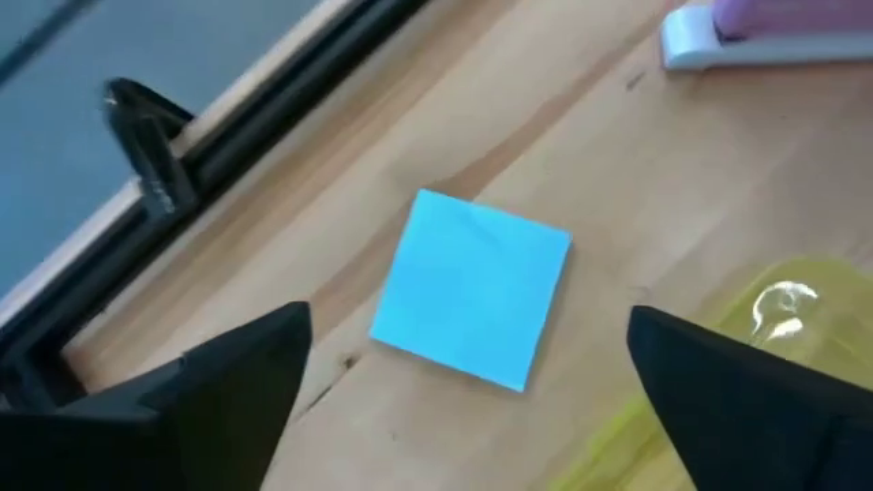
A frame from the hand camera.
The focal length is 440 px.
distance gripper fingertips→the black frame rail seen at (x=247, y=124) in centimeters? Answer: 18.1
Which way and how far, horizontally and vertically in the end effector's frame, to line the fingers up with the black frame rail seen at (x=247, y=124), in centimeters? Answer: left by 11.0, up by 3.8
